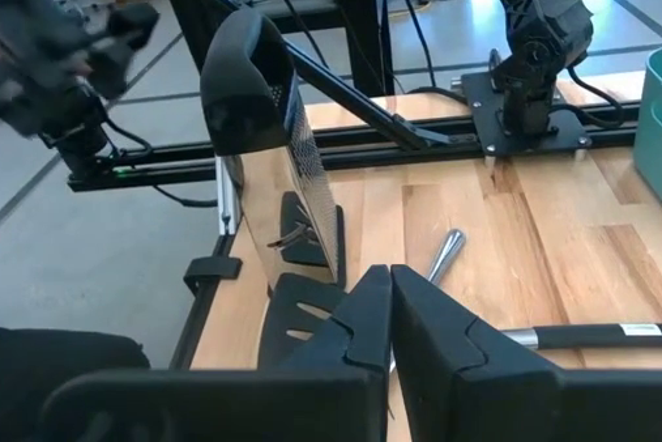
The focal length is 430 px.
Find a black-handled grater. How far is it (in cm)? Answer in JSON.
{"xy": [253, 107], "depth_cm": 28.4}
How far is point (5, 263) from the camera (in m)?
1.784
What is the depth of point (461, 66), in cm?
257.9
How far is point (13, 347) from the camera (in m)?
0.628
